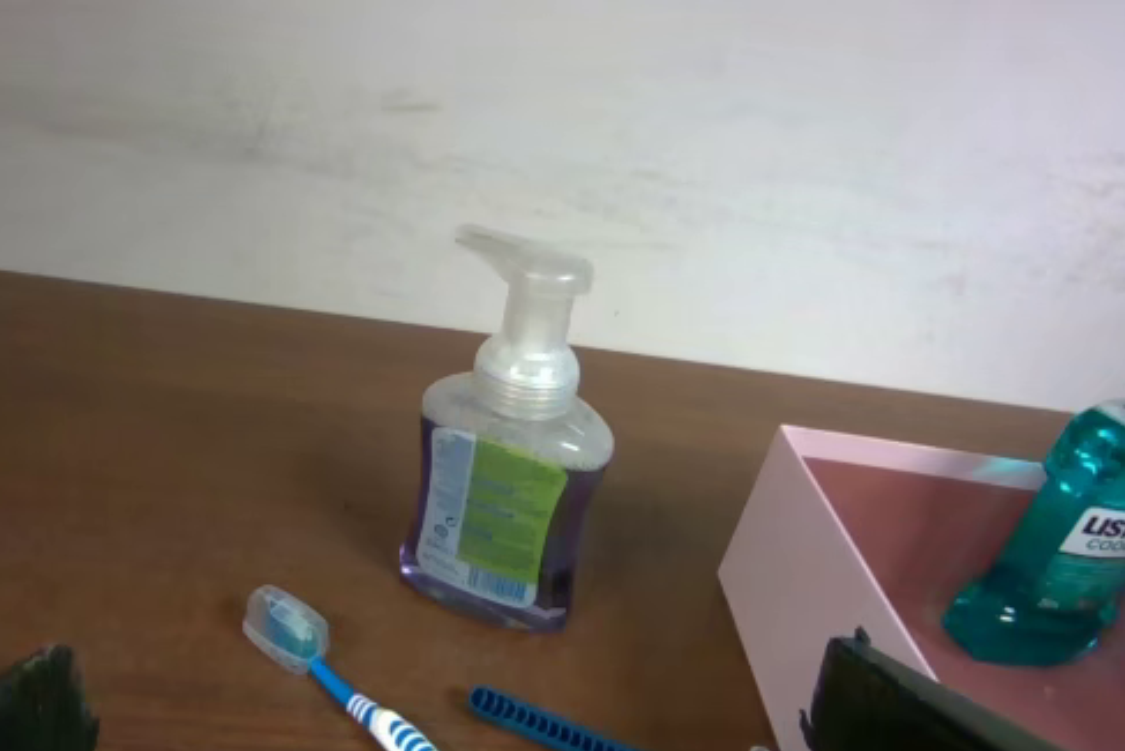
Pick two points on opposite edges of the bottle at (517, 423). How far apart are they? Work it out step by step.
Actual size ≈ 16.4 cm
Endpoints: (477, 614), (555, 250)
Size in pixels = √((555 - 477)² + (614 - 250)²) = 372 px
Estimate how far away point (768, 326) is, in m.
0.63
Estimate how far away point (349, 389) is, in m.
0.52
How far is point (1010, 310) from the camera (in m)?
0.61
